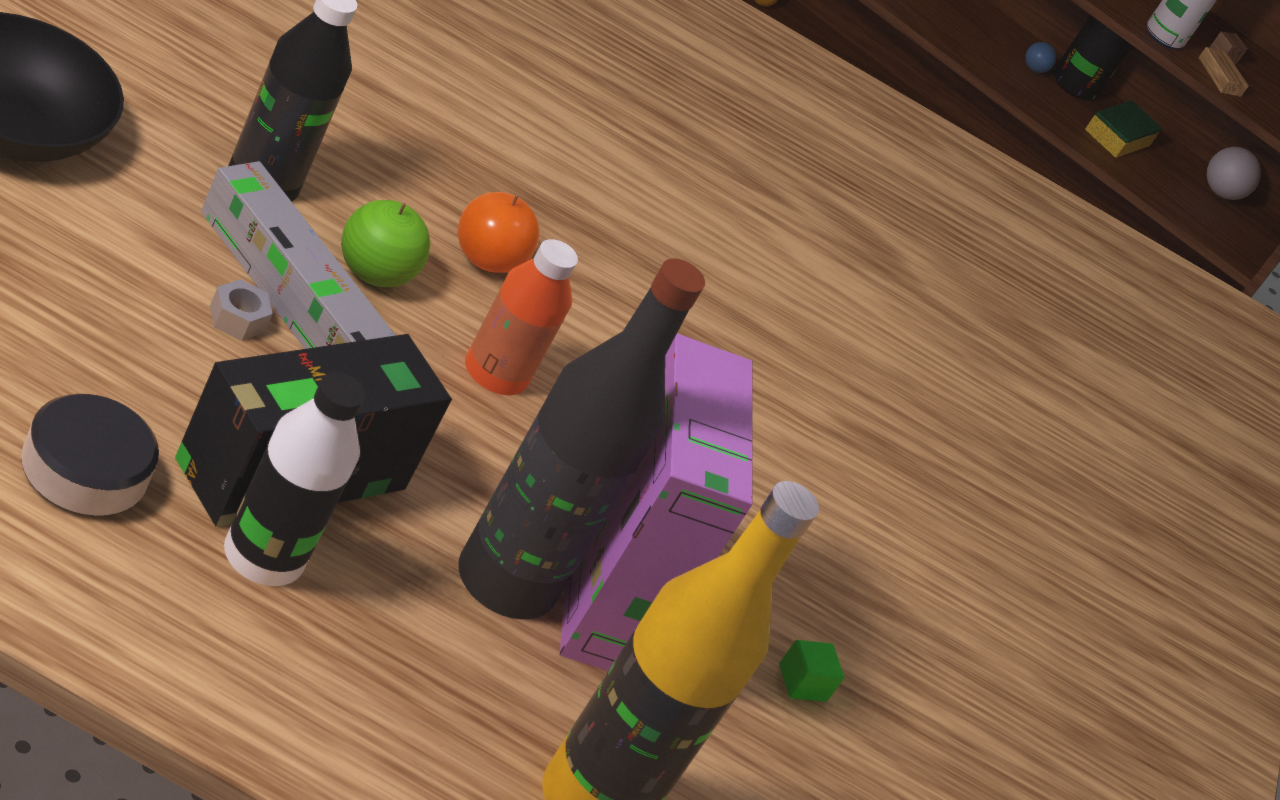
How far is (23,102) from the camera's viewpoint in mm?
1822

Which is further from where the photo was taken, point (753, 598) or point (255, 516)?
point (255, 516)

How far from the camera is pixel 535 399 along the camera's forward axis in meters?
1.833

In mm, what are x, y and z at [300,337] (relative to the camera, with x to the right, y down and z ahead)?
(-252, -46, 1764)

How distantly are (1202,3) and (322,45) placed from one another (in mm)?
1387

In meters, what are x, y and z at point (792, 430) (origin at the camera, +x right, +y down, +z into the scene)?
(0.124, 0.025, 1.938)

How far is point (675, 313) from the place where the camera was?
150.4 cm

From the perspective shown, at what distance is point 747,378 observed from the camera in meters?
1.640

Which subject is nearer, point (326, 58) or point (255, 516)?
point (255, 516)

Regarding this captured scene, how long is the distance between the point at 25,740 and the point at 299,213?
0.800 m

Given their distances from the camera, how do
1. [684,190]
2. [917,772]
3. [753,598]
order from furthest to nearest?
[684,190]
[917,772]
[753,598]

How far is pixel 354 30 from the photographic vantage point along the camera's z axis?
2.078 meters

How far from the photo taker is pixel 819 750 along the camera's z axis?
5.554 ft

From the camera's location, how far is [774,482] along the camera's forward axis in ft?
6.174

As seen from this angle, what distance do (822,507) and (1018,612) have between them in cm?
17.8

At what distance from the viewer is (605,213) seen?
2.042 metres

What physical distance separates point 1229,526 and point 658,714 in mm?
818
